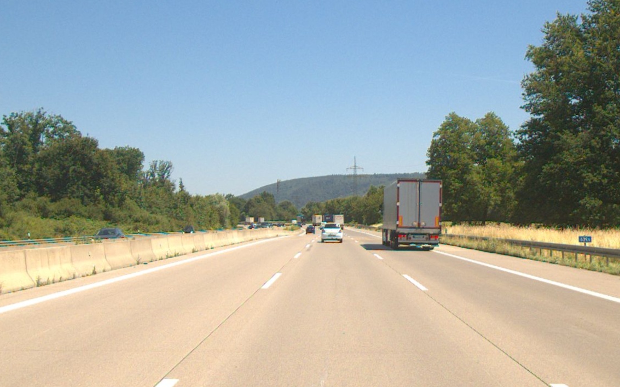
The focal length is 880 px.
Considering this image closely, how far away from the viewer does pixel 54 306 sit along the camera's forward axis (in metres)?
15.8

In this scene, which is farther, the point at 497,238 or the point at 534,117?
the point at 534,117

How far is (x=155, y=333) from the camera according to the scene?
12.1 m

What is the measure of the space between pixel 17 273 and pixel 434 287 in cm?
942

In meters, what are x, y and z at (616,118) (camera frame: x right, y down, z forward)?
(21.55, -5.02, 61.12)

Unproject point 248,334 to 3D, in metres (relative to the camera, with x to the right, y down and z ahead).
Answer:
(-0.83, 1.83, 12.04)

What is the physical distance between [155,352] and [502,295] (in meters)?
10.2

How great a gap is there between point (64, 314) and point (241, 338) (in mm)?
4306

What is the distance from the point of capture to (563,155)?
60.6 metres

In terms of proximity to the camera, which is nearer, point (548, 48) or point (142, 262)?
point (142, 262)

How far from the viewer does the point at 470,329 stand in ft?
41.6

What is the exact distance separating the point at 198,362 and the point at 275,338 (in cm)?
209

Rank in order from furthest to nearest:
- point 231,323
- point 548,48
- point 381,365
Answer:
point 548,48
point 231,323
point 381,365

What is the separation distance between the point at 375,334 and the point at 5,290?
9465mm

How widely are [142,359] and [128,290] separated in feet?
32.0

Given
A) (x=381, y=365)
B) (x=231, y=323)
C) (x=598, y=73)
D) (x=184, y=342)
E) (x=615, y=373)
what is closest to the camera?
(x=615, y=373)

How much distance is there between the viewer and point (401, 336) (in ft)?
38.9

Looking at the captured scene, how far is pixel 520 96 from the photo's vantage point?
67.2m

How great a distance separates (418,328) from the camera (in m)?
12.6

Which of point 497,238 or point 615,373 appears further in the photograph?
point 497,238

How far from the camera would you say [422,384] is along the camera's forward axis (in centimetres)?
830

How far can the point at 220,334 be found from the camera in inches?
472

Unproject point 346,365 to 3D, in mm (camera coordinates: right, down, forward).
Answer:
(389, 1751, 9366)
